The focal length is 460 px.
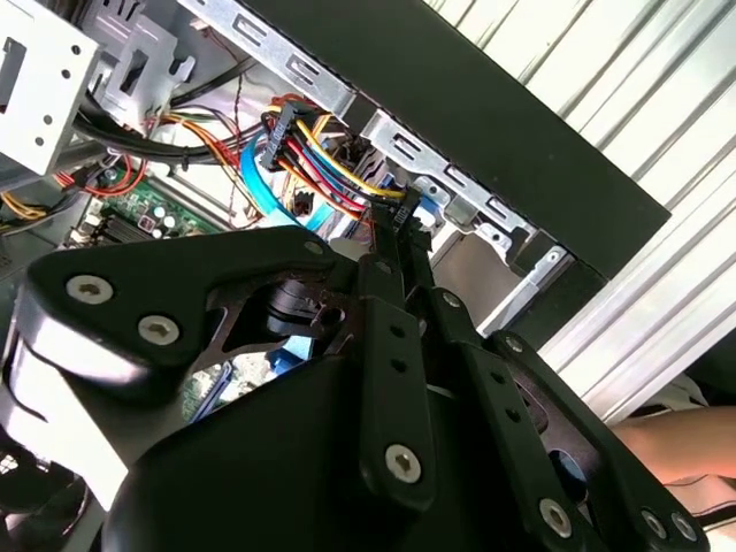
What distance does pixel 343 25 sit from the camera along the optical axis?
15.6cm

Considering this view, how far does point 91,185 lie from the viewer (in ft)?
1.039

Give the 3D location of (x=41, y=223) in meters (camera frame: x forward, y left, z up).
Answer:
(0.362, 0.261, 0.040)

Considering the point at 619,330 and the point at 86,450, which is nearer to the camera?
the point at 86,450

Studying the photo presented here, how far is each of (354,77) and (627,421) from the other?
1.485 feet

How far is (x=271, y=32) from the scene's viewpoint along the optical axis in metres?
0.161

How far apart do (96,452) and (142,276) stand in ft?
0.091

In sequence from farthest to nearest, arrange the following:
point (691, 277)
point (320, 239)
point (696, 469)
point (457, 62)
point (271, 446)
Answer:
point (696, 469)
point (691, 277)
point (457, 62)
point (320, 239)
point (271, 446)

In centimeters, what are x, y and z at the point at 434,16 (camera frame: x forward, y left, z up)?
(15.4, -2.3, 8.8)

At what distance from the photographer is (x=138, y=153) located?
270 millimetres

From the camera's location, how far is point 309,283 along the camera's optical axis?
10.8cm

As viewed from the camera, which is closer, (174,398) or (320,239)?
(174,398)

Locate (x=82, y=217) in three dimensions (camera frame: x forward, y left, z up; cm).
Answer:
(34.2, 21.5, 4.2)

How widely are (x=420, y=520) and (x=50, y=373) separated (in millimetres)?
58

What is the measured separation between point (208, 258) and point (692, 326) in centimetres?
45.6

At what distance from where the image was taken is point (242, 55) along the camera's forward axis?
313 millimetres

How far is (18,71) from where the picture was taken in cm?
17.2

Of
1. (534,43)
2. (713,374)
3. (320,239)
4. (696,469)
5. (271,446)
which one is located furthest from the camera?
(713,374)

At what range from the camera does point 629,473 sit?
0.089 metres

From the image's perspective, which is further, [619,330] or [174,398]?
[619,330]

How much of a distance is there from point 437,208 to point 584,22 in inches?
8.54

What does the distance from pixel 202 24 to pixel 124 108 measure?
7.9 centimetres

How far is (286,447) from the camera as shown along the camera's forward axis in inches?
2.58
